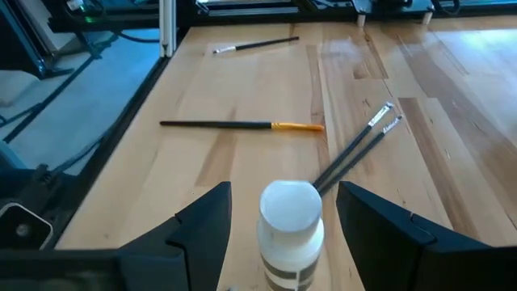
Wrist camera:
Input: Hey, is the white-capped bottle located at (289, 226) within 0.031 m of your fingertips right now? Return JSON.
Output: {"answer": true}
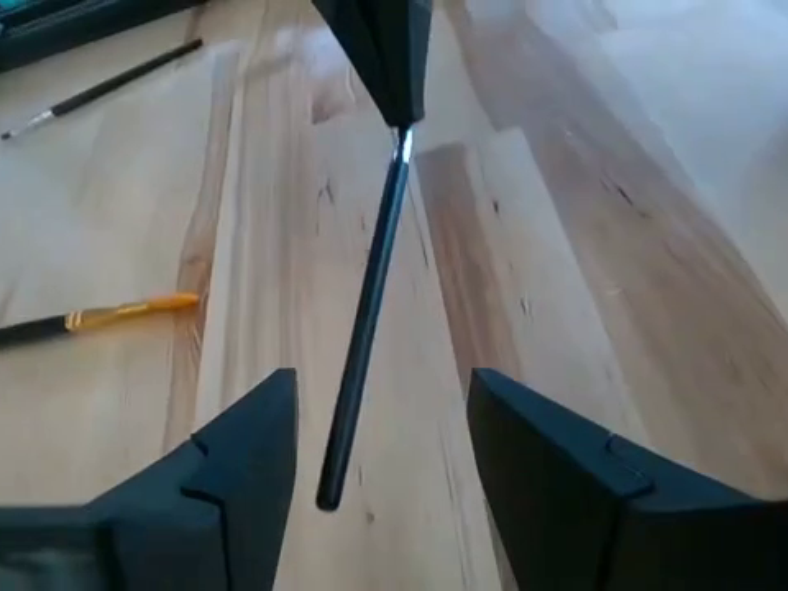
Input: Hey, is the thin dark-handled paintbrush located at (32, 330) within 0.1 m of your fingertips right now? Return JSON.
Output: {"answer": false}
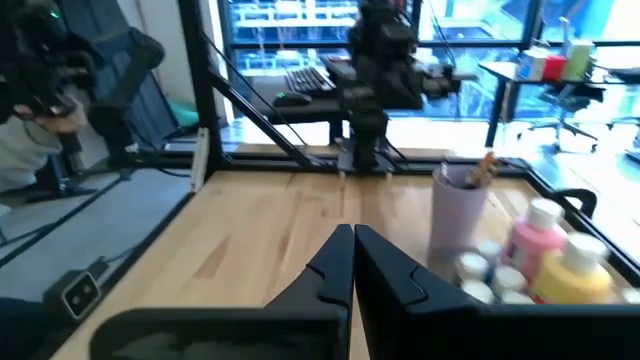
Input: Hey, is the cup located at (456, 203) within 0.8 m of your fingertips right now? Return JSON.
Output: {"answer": true}
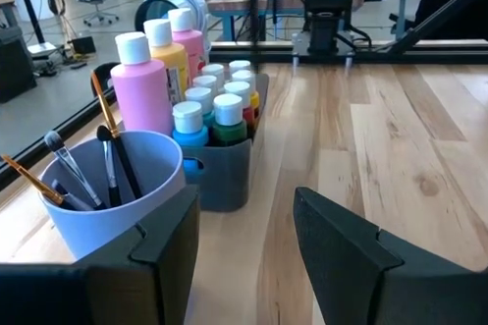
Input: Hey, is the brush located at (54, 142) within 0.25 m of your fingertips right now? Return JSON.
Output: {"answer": true}
